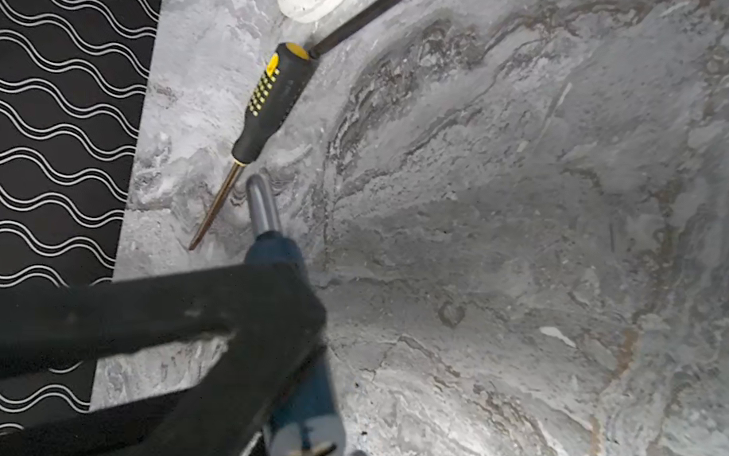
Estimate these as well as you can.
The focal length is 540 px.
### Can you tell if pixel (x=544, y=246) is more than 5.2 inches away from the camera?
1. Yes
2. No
1

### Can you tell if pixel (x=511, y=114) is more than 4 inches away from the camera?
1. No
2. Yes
2

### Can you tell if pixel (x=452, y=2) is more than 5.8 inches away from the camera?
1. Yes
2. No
1

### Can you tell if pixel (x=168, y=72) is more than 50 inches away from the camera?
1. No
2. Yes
1

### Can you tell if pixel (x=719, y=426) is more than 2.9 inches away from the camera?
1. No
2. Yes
2

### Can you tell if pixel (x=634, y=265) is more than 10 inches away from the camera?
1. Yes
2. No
2

